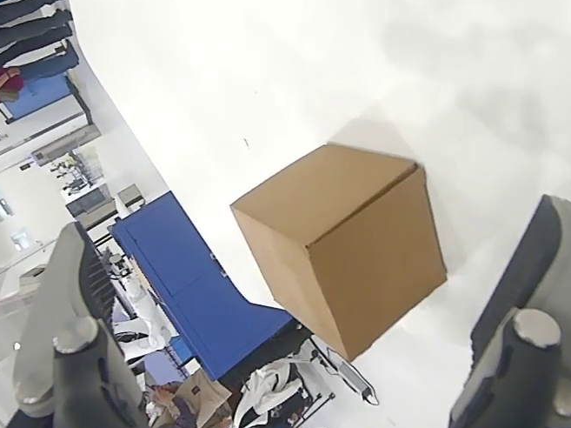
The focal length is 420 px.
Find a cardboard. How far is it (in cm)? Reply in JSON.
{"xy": [341, 231], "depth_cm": 20.3}
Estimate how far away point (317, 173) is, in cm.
24.9
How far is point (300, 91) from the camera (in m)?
0.274
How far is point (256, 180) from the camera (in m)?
0.415
